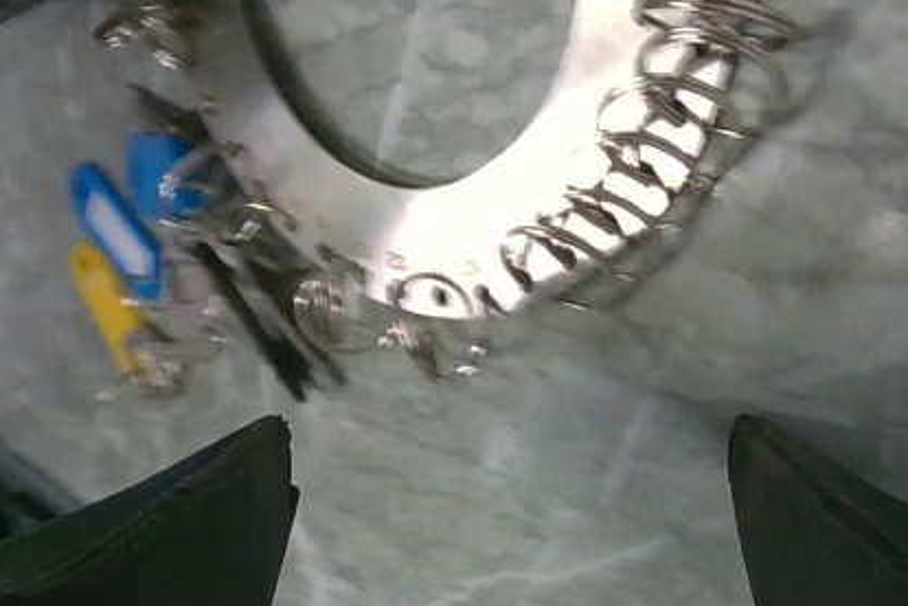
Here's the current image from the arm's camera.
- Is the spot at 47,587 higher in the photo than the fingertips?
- No.
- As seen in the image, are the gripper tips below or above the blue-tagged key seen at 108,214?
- Below.
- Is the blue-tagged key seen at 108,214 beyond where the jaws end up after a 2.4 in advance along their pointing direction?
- Yes.
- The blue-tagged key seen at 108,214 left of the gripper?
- Yes.
